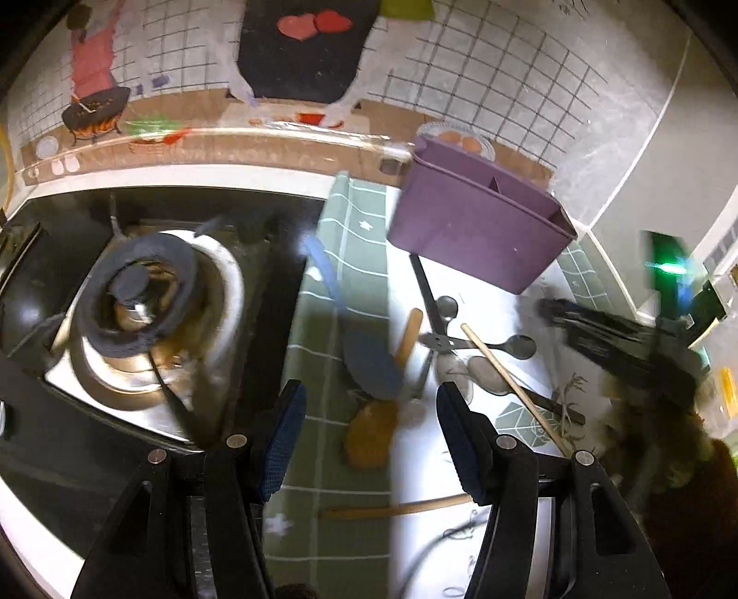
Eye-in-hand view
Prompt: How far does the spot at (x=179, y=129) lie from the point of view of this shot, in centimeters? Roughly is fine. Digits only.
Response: 28

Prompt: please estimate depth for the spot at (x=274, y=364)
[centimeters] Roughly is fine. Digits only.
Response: 19

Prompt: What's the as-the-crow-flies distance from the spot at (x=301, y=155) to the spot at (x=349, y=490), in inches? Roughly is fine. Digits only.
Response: 15

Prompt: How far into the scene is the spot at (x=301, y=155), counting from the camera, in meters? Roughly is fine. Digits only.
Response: 0.33

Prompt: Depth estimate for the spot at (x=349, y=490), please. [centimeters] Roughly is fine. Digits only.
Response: 15

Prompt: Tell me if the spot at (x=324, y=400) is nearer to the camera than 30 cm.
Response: yep

